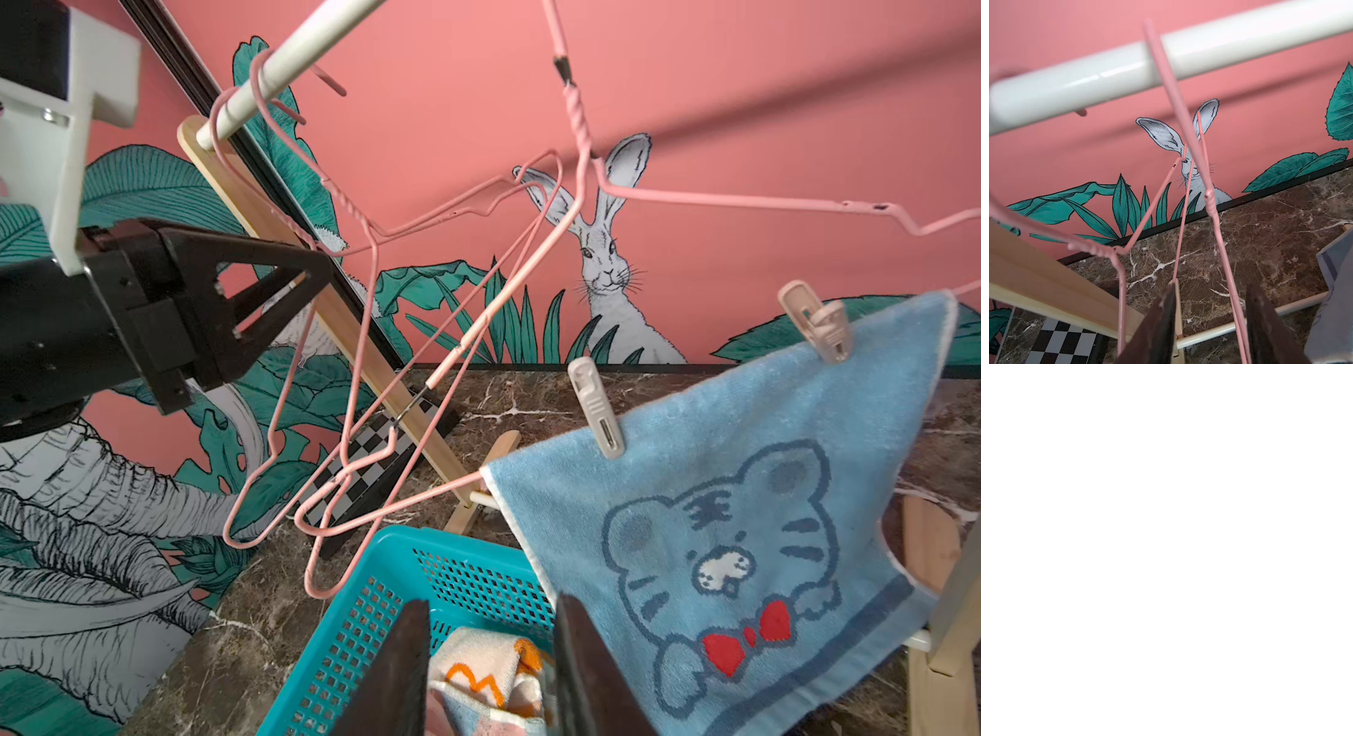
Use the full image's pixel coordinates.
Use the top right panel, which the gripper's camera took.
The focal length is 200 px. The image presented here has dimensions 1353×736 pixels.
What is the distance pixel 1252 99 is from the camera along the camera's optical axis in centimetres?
39.8

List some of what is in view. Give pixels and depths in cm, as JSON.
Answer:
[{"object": "white rail", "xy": [1204, 47], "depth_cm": 6.2}]

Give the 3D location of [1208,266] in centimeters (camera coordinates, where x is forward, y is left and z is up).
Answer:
(46.3, -8.8, -18.0)

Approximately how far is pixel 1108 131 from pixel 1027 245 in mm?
301

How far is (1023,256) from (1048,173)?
1.186 feet

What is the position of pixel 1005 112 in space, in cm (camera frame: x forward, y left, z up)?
(7.6, 5.2, 2.1)

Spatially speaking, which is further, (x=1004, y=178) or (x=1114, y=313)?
(x=1004, y=178)

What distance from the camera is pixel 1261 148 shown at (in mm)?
478

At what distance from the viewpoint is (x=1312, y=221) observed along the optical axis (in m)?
0.439

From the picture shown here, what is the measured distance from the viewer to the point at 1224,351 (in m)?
0.357

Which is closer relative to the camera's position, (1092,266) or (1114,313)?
(1114,313)

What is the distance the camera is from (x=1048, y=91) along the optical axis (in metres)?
0.073

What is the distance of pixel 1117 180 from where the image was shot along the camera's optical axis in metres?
0.492

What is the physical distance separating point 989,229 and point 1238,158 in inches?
17.95

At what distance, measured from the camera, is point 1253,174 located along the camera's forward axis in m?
0.529

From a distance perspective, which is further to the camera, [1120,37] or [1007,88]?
[1120,37]

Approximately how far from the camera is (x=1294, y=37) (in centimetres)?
5.9

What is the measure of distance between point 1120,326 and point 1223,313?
0.851 ft
